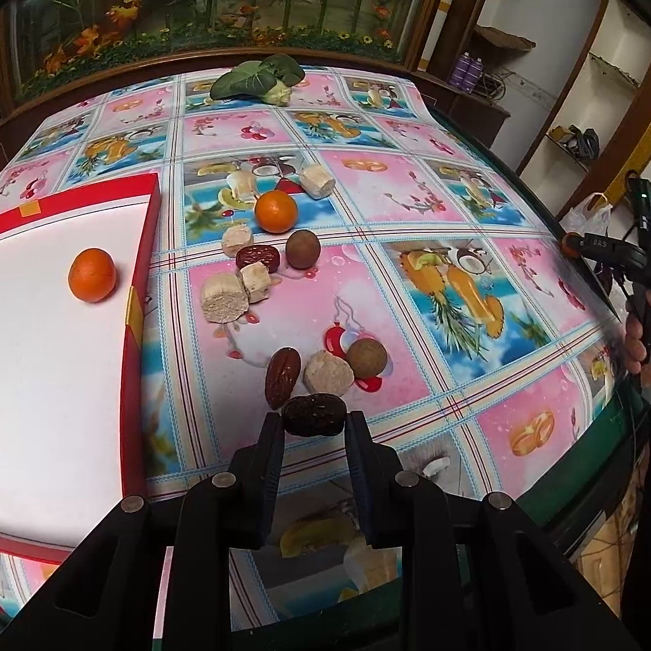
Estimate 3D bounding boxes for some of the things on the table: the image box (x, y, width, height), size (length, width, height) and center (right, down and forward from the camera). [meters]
brown round nut: [346, 339, 42, 40]; [0.020, 0.019, 0.016]; [0.022, 0.020, 0.167] m
brown round nut: [285, 229, 36, 40]; [0.020, 0.020, 0.020]; [-0.015, -0.047, 0.198] m

